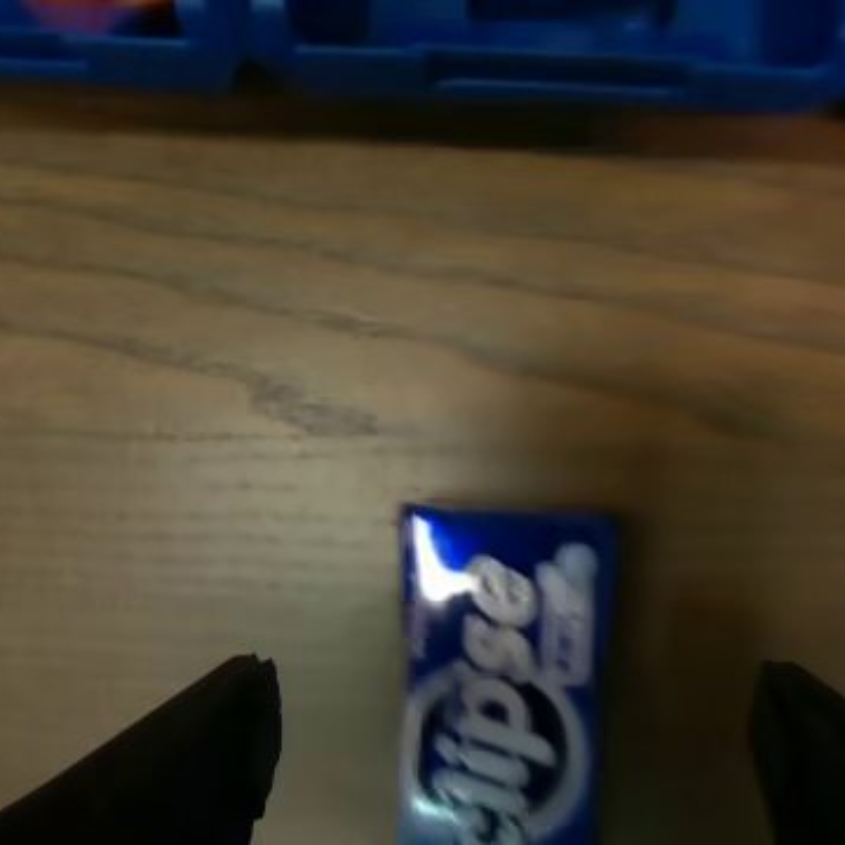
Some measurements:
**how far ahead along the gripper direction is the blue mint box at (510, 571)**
Still 2.6 cm.

